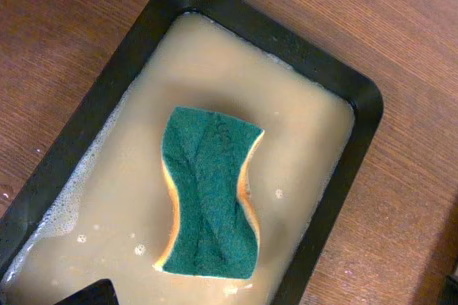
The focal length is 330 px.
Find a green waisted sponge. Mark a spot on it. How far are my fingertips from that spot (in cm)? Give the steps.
Where the fingertips would meet: at (275, 295), depth ≈ 9.5 cm
Green waisted sponge: at (211, 140), depth ≈ 22.9 cm
Forward = object depth - fingertip depth = 22.9 - 9.5 = 13.4 cm
Right of the fingertips ≈ -4.7 cm
Down from the fingertips ≈ -6.2 cm
Straight-line distance = √(forward² + right² + down²) = √(13.4² + (-4.7)² + (-6.2)²) = 15.5 cm
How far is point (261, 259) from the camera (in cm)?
25.7
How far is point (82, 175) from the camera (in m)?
0.236
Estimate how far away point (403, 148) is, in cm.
30.5
